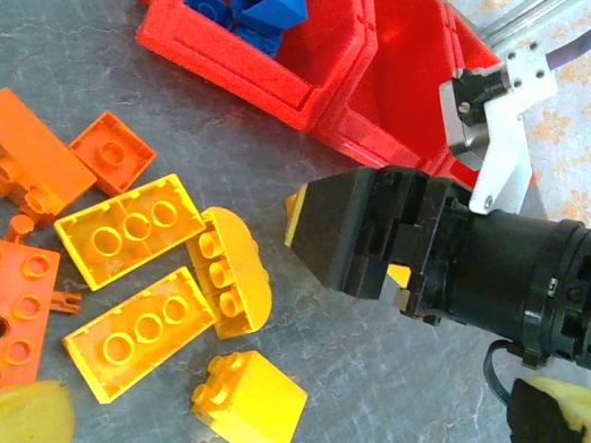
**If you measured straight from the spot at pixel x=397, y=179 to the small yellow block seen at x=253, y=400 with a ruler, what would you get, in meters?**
0.118 meters

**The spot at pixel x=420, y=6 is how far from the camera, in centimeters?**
40.5 centimeters

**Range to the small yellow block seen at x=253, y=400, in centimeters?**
19.6 centimeters

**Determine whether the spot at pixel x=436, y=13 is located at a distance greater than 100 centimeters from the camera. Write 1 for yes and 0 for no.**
0

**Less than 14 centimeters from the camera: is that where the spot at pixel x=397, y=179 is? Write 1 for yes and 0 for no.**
0

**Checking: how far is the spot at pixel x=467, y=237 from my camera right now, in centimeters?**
20.1 centimeters

